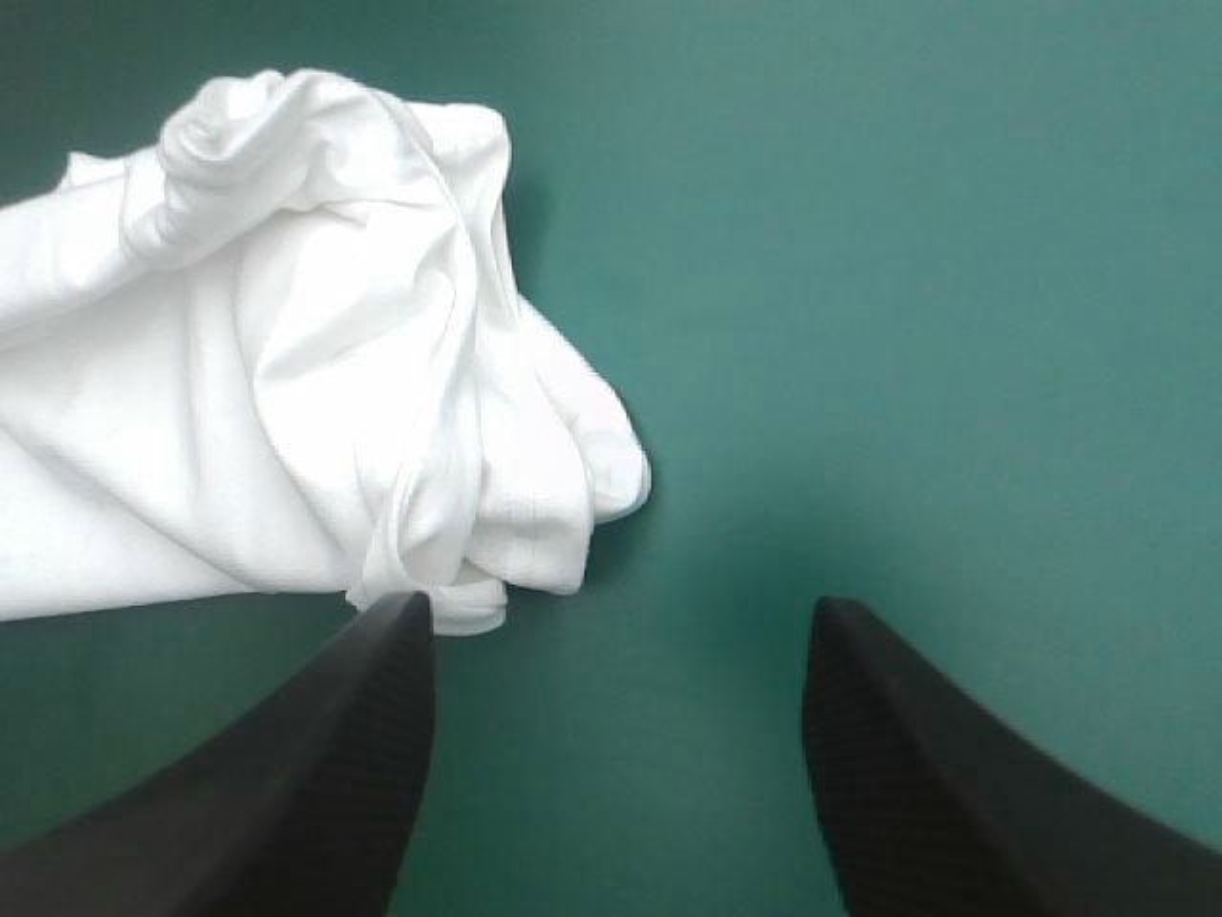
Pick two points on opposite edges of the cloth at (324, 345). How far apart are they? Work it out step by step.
Physical size: about 14.1 cm
Endpoints: (324, 73), (324, 591)
Size in the image = 591 - 73 = 518 px
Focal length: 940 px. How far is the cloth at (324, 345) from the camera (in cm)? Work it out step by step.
Distance = focal length * physical size / size in the image = 940 * 14.1 / 518 = 25.6 cm
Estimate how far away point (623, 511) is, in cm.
26.0
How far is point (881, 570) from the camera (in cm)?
26.1
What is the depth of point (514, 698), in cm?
27.6
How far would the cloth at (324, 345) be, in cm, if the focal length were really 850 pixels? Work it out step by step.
Distance = focal length * physical size / size in the image = 850 * 14.1 / 518 = 23.1 cm
